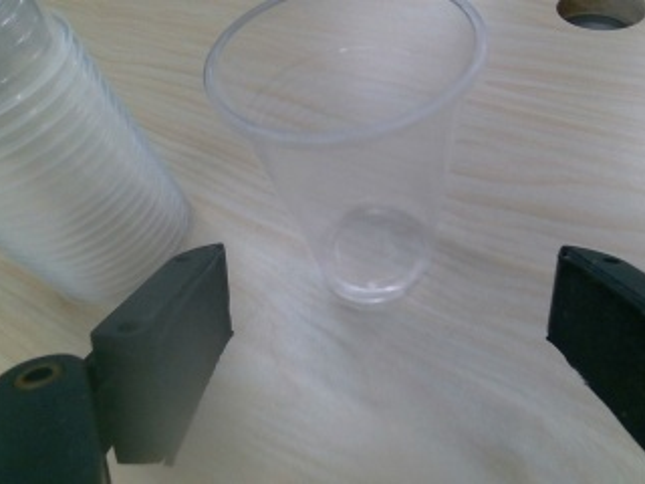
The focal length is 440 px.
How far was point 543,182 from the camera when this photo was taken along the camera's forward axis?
7.28 inches

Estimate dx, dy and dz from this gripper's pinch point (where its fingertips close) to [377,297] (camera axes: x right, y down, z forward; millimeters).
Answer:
(6, 13, 56)

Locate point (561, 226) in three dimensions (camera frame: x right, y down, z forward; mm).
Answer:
(97, -6, 171)

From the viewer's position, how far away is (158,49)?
0.311 metres

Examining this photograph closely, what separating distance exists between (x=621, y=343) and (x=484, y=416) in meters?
0.073

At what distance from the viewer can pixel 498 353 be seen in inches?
5.78

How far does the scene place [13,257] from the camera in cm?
17.0

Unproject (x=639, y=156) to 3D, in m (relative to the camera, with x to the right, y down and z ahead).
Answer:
(0.140, -0.038, 0.183)

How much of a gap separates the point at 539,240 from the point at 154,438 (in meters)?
0.153

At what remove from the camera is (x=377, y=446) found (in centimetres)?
13.8

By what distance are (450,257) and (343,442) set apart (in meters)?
0.080

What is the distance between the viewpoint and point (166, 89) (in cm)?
28.0

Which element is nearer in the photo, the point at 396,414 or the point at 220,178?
the point at 396,414

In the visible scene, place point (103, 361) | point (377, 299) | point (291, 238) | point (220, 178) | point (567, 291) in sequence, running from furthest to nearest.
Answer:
1. point (220, 178)
2. point (291, 238)
3. point (377, 299)
4. point (567, 291)
5. point (103, 361)

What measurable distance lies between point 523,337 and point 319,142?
0.341 feet

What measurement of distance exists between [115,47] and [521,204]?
0.301 metres

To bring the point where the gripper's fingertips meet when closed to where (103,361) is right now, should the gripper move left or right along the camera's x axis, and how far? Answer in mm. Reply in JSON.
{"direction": "left", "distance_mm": 49}

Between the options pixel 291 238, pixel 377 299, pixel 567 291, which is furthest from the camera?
pixel 291 238

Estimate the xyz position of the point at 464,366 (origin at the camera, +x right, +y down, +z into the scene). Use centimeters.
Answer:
(4.9, 4.3, 14.7)

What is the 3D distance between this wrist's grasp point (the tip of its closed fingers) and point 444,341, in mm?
57

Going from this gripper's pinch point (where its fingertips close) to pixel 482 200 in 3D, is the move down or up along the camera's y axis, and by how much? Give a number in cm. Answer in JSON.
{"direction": "up", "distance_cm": 2.6}

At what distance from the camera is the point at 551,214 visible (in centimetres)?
17.5

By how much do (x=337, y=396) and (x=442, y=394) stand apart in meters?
0.035

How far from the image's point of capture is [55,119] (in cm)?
13.7

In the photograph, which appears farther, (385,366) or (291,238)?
(291,238)

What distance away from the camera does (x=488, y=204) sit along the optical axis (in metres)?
0.184

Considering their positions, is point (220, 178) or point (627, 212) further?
point (220, 178)
